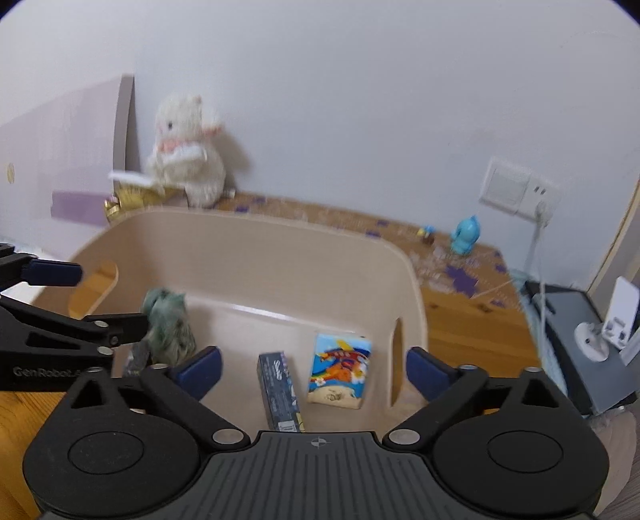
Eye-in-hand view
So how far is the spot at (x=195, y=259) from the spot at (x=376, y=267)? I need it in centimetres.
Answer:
approx. 19.7 centimetres
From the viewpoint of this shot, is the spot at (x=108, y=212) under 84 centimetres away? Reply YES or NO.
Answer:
YES
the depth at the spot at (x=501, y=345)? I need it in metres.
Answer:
approx. 0.340 metres
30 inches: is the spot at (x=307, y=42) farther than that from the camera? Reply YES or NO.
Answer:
NO
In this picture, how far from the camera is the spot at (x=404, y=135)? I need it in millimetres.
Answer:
approx. 492 millimetres
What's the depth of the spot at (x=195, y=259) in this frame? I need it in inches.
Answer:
approx. 12.5 inches
